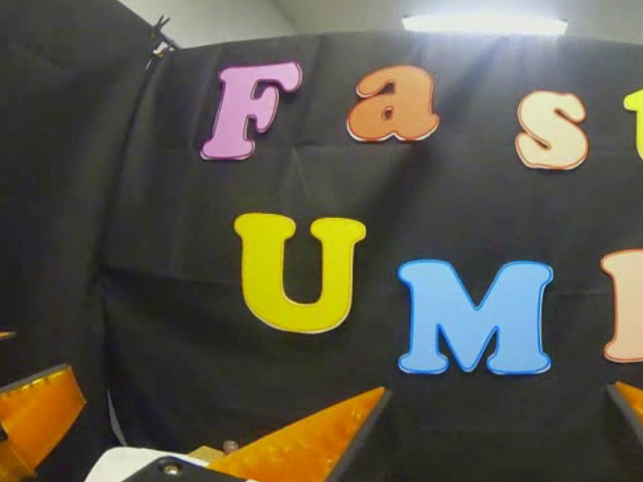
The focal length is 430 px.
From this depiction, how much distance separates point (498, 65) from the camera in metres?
0.955

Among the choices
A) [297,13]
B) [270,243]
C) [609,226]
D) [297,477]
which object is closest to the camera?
[297,477]

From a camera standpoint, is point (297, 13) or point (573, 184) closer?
point (573, 184)

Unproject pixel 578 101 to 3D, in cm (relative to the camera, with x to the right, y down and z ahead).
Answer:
(62.4, -41.0, 86.8)

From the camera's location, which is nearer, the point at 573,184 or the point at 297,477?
the point at 297,477

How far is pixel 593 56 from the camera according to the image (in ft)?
2.874

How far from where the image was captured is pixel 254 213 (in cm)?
106.9

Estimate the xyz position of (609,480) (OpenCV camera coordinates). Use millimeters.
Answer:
(600, 690, 696)

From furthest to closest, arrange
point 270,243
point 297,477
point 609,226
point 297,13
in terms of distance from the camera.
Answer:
point 297,13 → point 270,243 → point 609,226 → point 297,477

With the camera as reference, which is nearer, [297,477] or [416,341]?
[297,477]

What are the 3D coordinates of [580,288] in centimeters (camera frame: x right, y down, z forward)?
(55.9, 13.0, 80.2)

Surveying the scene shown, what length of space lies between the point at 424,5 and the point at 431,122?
2153 millimetres

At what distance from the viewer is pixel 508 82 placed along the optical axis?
93.5 centimetres

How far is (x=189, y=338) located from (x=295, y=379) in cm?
31.5

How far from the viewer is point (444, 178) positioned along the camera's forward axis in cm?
94.4

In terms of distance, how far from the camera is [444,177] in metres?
0.945

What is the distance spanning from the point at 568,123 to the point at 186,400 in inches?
51.57

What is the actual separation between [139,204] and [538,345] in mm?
1146

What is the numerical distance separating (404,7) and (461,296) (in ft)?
8.467

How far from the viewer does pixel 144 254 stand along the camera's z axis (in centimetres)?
114.6

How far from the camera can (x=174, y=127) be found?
1190mm

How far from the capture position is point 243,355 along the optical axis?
3.397ft

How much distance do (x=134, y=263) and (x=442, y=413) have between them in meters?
0.934
